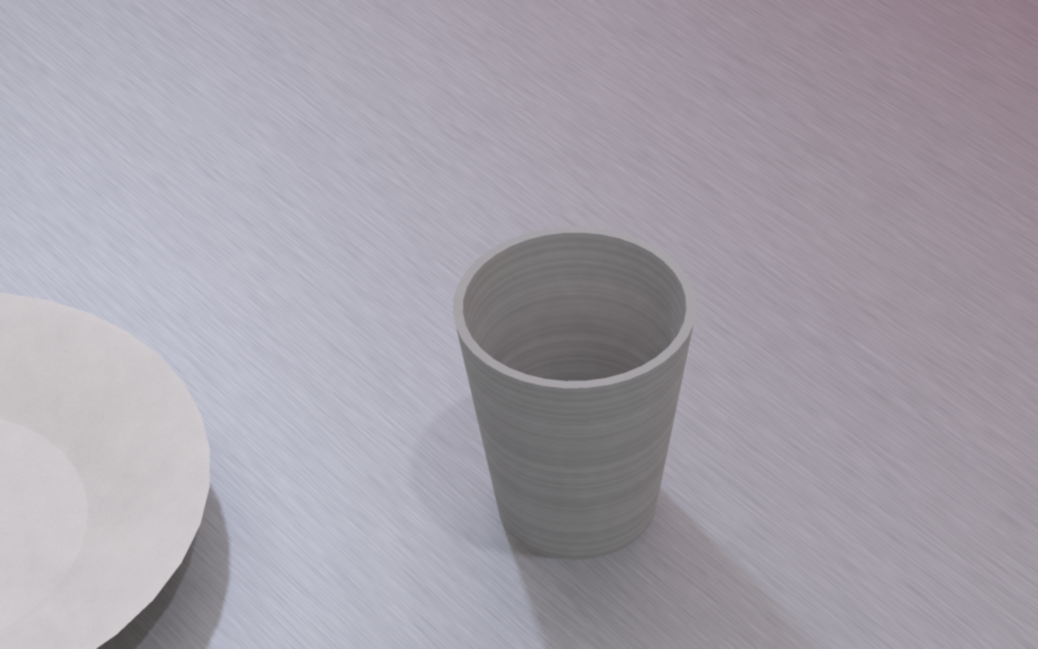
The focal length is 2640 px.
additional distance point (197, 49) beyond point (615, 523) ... 8.6 inches
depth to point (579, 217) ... 37.7 inches
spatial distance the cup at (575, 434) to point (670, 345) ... 1.5 inches
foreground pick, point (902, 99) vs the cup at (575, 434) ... The cup at (575, 434)
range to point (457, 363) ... 35.5 inches
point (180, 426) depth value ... 33.6 inches
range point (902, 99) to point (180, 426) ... 12.6 inches
